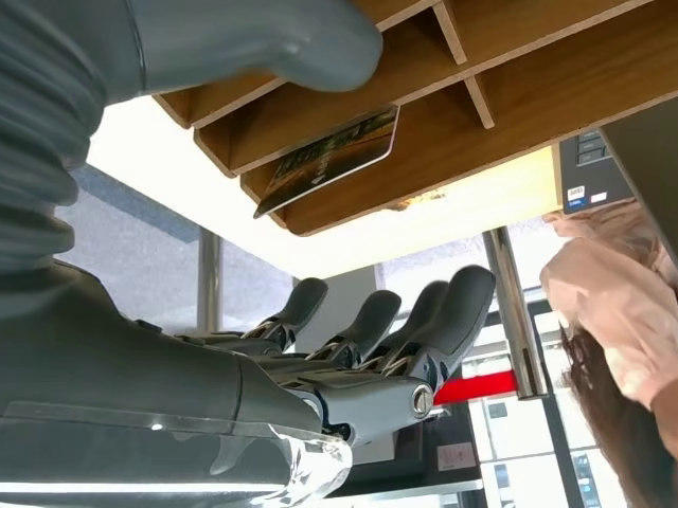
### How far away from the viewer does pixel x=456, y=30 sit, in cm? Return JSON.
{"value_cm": 14.0}

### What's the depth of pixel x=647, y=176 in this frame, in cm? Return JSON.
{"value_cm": 16.8}

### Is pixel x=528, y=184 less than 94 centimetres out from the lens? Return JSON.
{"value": true}

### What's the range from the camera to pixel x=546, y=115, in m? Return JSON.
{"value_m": 0.153}

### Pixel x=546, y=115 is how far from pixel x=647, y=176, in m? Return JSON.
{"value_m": 0.054}

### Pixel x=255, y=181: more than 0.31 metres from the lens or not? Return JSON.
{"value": false}

